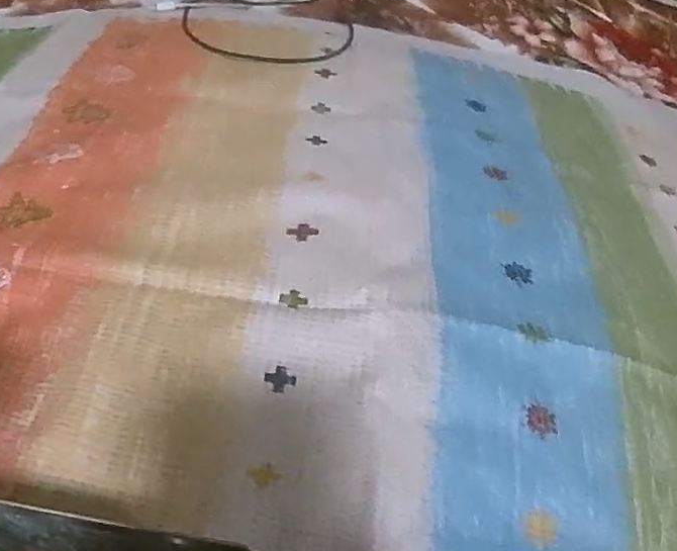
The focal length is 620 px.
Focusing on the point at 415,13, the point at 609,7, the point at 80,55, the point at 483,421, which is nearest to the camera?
the point at 483,421

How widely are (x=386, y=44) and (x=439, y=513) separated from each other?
512 mm

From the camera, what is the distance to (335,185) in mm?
439

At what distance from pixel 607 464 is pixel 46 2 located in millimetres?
762

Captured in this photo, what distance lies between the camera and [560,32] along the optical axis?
75.4 centimetres

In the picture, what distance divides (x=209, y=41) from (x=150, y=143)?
19.5 cm

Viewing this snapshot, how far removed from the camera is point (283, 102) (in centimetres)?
51.9

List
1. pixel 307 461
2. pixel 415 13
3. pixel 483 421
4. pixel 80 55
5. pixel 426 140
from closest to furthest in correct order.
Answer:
pixel 307 461, pixel 483 421, pixel 426 140, pixel 80 55, pixel 415 13

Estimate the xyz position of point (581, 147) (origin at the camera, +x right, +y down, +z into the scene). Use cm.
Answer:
(23.4, -13.1, 55.8)

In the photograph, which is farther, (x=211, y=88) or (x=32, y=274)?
(x=211, y=88)

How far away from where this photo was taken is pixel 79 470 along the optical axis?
0.853ft

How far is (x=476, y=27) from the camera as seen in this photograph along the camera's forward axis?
72.1 cm

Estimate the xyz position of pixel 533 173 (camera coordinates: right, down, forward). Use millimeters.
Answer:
(163, -90, 500)

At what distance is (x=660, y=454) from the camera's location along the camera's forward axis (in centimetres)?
31.9

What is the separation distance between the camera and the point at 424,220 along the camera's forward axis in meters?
0.424

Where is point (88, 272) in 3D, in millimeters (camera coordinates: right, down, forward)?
(-147, -5, 350)

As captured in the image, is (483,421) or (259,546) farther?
(483,421)

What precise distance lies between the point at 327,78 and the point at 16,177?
0.289 metres

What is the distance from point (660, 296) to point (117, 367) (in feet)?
1.230

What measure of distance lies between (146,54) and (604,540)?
54.8 centimetres

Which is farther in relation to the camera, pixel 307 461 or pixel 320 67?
pixel 320 67

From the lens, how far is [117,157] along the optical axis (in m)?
0.438

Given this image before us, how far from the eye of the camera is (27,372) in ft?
0.960
